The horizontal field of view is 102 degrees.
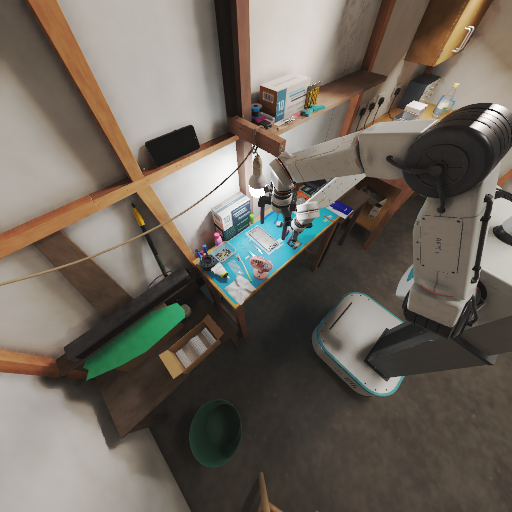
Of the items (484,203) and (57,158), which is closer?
(484,203)

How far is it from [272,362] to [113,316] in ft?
3.300

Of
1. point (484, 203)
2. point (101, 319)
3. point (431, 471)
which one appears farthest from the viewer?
point (431, 471)

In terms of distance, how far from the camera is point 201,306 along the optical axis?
3.747 ft

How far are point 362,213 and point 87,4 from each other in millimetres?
1930

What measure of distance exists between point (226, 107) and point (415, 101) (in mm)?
1717

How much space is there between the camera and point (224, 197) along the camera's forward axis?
0.984m

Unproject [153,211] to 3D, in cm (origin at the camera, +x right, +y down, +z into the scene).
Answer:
(-36.0, -15.6, 72.6)

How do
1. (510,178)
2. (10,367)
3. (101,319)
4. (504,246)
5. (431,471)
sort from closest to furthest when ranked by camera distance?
(504,246), (10,367), (101,319), (431,471), (510,178)

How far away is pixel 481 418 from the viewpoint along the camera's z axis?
4.026 feet

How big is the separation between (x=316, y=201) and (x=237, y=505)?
1.525m

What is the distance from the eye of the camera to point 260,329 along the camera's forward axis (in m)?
1.519

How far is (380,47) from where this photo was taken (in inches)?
44.17

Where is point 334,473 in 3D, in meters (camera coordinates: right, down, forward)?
(0.419, 1.160, 1.101)

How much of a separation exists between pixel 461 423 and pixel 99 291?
6.693ft

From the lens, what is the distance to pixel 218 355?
142.3cm

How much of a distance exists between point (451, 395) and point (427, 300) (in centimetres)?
143.3

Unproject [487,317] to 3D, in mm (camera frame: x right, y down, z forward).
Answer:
(573, 152, 511)

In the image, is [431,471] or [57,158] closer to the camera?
[57,158]

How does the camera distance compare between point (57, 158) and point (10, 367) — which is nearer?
point (57, 158)

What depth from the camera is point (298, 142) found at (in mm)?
1128

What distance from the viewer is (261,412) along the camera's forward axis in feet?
4.093

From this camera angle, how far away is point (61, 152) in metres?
0.495
